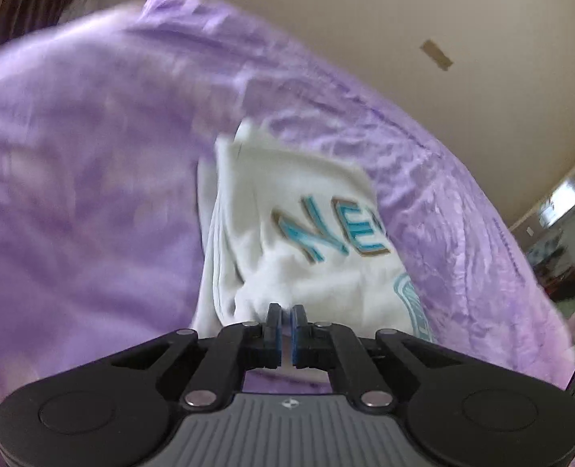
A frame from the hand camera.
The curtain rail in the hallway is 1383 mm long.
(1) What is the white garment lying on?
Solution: A wrinkled purple cloth
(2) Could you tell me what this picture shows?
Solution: A folded white garment with teal lettering lies on a rumpled purple cloth, with a black gripper in the foreground.
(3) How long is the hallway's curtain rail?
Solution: The hallway's curtain rail is 1383 mm long.
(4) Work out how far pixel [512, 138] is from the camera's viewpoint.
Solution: 72.5 in
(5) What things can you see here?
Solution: White folded garment, purple cloth, black gripper
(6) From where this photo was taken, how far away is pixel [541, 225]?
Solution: 94.7 in
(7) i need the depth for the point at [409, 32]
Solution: 56.6 in
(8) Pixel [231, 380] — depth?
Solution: 2.6 in
